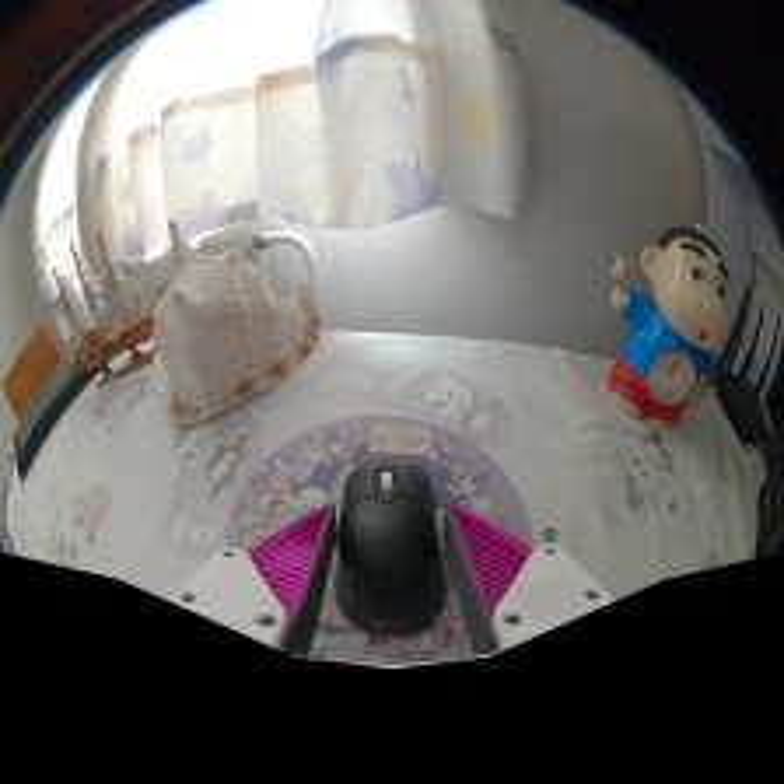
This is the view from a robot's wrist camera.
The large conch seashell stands 0.14 m high.
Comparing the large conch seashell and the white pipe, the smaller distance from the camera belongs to the large conch seashell.
